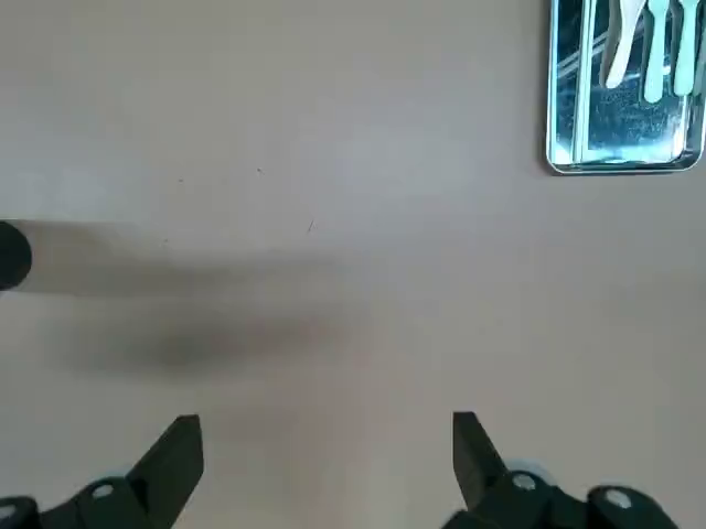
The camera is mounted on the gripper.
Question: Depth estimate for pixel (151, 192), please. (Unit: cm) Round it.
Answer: 56

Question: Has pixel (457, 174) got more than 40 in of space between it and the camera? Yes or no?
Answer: no

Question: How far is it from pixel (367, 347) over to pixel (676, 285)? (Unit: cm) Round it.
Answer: 44

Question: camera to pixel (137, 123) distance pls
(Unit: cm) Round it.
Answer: 55

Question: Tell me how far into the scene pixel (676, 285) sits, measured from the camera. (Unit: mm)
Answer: 596

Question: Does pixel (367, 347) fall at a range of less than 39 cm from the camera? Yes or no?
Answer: no

